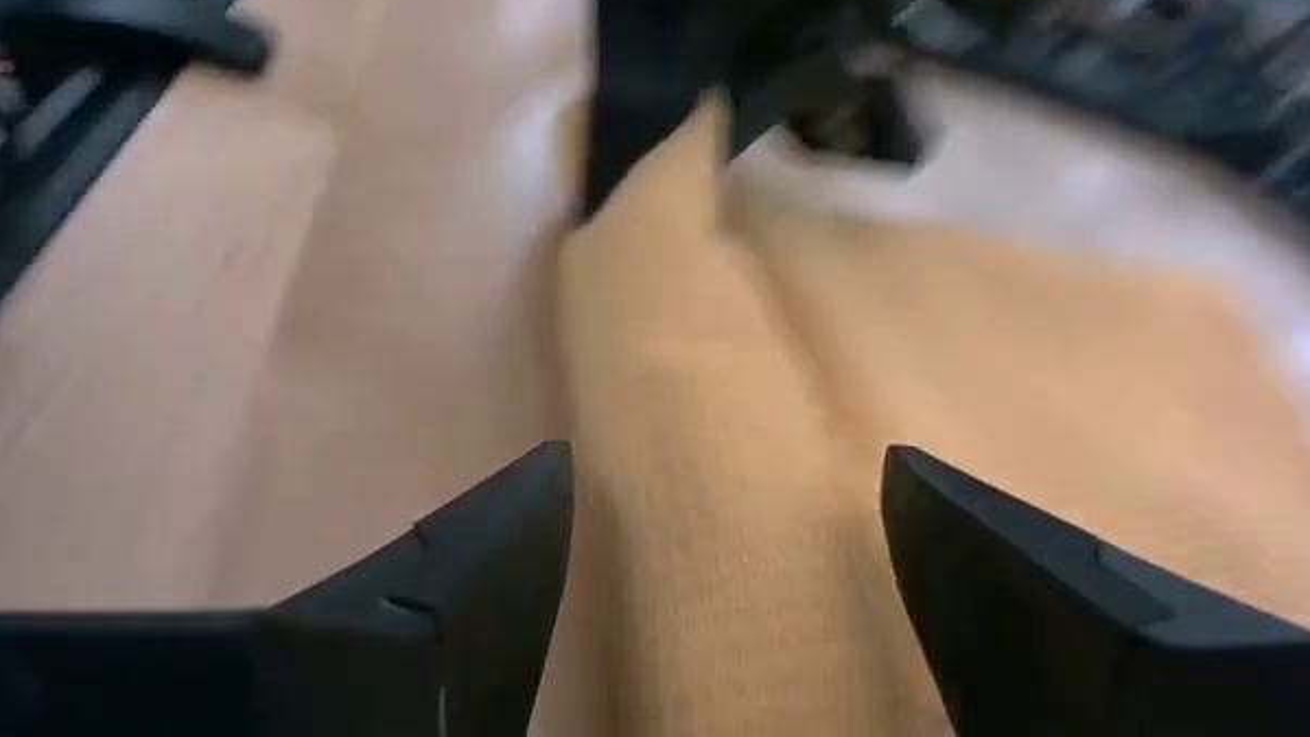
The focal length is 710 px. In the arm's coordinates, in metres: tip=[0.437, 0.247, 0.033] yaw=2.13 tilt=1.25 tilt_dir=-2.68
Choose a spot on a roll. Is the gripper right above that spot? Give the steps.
Roll: at (685, 499)
Spot straight below the gripper: (693, 537)
Gap right in the image ~ -0.002 m
Gap up in the image ~ 0.007 m
Image right, in the arm's axes = (cos(yaw), sin(yaw)) = (cos(2.13), sin(2.13)) = (-0.531, 0.848)
Image up, in the arm's axes = (-sin(yaw), cos(yaw)) = (-0.848, -0.531)
Move = gap right * image right + gap up * image up = -0.002 * (-0.531, 0.848) + 0.007 * (-0.848, -0.531) = (-0.005, -0.005) m
New position = tip + move = (0.437, 0.247) + (-0.005, -0.005) = (0.432, 0.242) m
Length of the move = sqrt((-0.005)**2 + (-0.005)**2) = 0.007 m
Lined up (within 0.02 m)? 0.007 < 0.02, so yes
